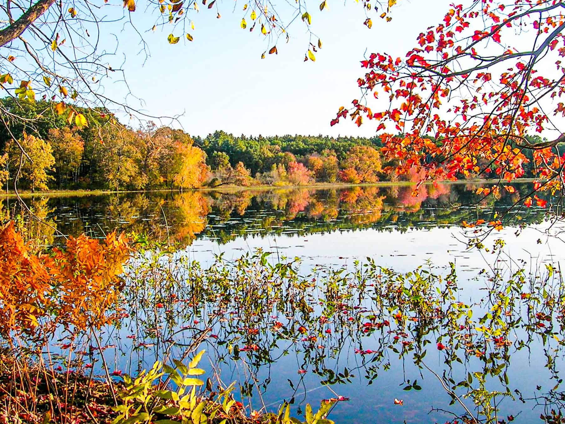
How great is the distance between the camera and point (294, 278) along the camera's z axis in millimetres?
6936

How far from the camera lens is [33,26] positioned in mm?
3286

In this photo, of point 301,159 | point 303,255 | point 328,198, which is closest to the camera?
point 303,255

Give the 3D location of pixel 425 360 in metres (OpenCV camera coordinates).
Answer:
(1.60, 1.66, 5.22)

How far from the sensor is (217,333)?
237 inches

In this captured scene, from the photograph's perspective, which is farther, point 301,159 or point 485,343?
point 301,159

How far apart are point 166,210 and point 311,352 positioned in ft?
66.0

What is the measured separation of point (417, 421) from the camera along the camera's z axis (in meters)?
3.96

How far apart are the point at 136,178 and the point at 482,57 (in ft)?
168

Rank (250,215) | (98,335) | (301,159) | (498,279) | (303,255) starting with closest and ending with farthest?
(98,335) → (498,279) → (303,255) → (250,215) → (301,159)

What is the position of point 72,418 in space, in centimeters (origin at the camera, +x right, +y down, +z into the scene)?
(-143, 141, 312)

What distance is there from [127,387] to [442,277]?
7168 mm

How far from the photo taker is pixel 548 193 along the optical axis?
96.4 feet

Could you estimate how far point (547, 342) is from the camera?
18.7ft

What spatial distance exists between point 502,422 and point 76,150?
49795 millimetres

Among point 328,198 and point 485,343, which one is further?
point 328,198

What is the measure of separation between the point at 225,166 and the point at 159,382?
6479 cm

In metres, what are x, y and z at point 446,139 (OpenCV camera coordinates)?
(1.52, -0.68, 4.35)

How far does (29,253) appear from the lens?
13.2 feet

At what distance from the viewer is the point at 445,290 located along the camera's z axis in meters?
7.59

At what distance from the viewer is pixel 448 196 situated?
110 ft

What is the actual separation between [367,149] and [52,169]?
47.7 metres

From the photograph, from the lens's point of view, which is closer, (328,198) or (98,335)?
(98,335)
